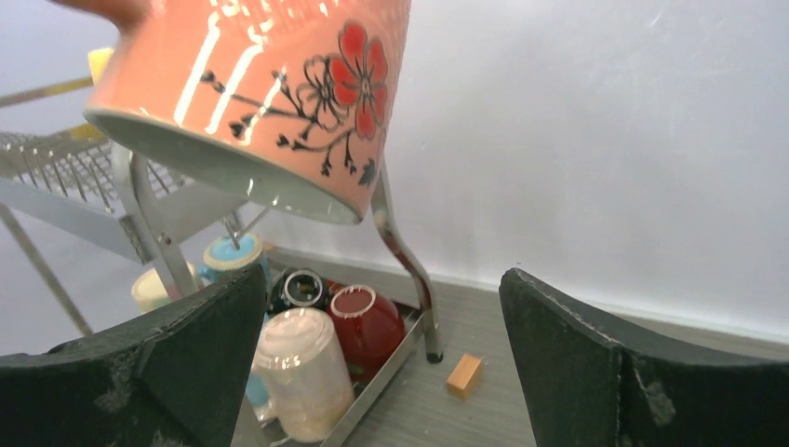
> Would the orange mug @ (247, 86) need a longer hook than the red mug @ (366, 316) to pull it in to the camera?
No
> If this photo were flipped upside down, would the orange mug @ (247, 86) appear above the red mug @ (366, 316)?
No
> Which way should the camera pan to bring the orange mug @ (247, 86) to the middle of the frame: right or left?
Left
> To spot the orange mug @ (247, 86) near the beginning of an edge-to-edge sweep of the photo, should the sweep begin at the right or left edge?
Left
